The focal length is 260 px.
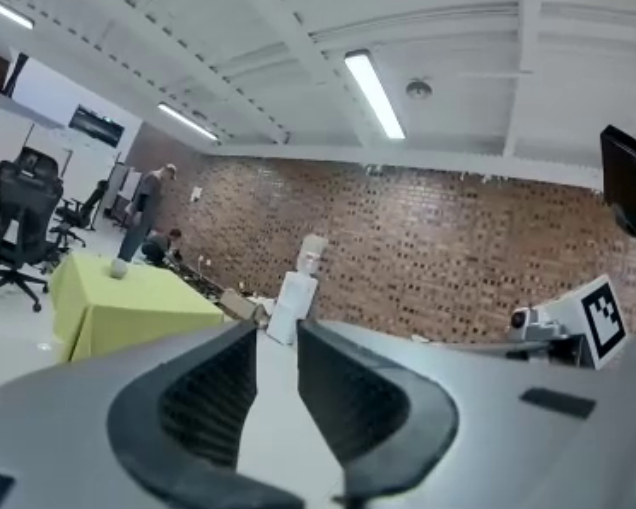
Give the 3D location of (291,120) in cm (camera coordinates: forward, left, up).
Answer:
(344.2, 35.0, 197.2)

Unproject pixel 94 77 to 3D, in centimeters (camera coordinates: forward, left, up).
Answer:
(248.4, 349.6, 267.8)

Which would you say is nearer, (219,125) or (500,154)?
(500,154)

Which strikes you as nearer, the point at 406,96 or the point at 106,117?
the point at 406,96

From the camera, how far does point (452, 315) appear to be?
2580 millimetres

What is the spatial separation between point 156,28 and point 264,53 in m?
1.26

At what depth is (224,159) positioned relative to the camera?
15.046 feet

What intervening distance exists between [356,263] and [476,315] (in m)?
1.38

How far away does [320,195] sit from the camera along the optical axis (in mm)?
3477

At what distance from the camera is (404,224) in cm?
292.1

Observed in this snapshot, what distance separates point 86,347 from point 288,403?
1.60 m

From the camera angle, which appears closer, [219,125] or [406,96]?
[406,96]

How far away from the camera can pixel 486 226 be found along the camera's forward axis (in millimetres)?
2518

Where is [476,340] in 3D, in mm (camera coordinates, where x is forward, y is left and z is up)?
(2442, -1552, -886)

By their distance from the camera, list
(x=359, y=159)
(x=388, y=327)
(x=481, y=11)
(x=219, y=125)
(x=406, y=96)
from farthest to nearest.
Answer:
(x=219, y=125) → (x=359, y=159) → (x=388, y=327) → (x=406, y=96) → (x=481, y=11)

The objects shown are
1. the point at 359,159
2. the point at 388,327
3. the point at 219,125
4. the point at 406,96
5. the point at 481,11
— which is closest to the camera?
the point at 481,11

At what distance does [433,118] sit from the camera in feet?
8.25

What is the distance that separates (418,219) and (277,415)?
232.9cm

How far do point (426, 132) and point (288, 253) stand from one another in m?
2.38

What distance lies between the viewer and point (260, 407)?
1.76m

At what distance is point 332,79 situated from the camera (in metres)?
2.18

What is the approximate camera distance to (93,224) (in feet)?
13.62

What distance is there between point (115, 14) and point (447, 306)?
4.51m
